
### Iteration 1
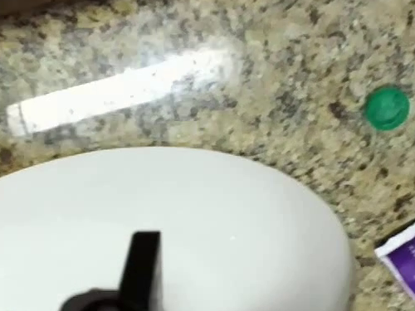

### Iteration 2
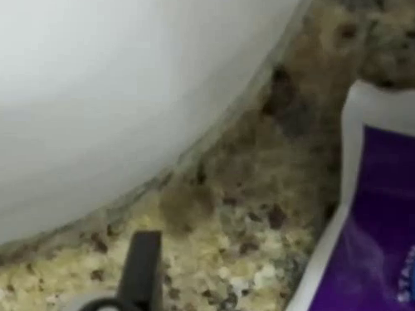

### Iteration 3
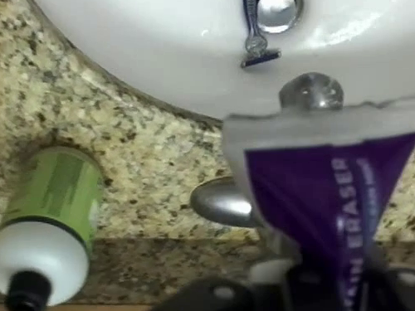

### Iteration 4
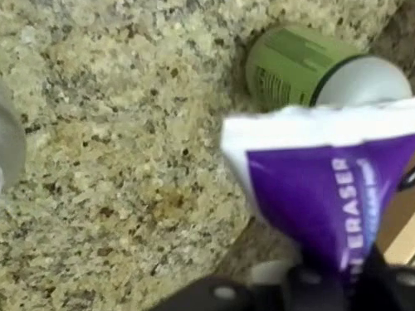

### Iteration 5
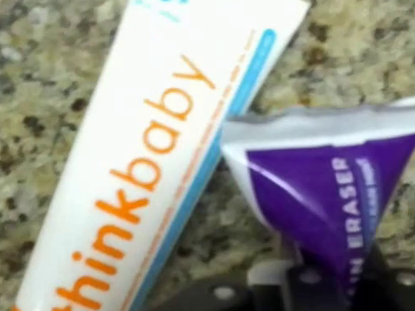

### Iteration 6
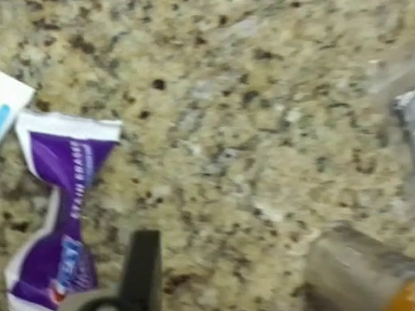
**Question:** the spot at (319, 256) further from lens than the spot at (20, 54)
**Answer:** yes

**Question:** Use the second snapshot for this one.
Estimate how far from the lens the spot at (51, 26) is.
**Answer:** Roughly 6.1 inches from the viewpoint.

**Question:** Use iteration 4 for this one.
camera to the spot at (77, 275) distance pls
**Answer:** Roughly 18.9 inches from the viewpoint.

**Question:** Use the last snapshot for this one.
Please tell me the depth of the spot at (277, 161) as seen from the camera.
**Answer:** 13.4 inches or so.

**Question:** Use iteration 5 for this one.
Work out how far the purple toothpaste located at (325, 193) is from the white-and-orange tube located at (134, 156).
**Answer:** Around 2.5 inches.

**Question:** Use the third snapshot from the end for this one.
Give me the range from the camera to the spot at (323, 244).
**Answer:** The depth is 5.2 inches.

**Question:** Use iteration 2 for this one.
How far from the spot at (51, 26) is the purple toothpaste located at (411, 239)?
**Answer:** 4.1 inches or so.

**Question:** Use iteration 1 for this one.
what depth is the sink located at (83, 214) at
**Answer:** About 18.0 inches from the camera.

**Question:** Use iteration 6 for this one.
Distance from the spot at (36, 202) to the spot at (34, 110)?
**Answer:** It's about 1.7 inches.

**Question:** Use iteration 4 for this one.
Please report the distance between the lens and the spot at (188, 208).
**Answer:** It's 19.5 inches away.

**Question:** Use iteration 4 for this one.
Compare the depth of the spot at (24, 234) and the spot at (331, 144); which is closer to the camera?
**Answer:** The spot at (331, 144) is the nearer one.

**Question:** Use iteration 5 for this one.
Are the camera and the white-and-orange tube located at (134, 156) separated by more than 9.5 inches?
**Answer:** no

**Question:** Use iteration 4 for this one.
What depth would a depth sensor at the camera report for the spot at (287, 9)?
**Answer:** Close to 17.9 inches.

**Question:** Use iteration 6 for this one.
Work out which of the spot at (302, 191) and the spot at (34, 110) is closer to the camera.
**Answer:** That would be the spot at (34, 110).

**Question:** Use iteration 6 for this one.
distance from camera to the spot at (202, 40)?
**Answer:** Somewhere near 12.2 inches.

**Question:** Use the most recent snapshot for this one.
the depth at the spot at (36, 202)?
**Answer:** That's 11.5 inches.

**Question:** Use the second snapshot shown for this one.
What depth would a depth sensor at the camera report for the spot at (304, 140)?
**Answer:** I'd estimate 6.0 inches.

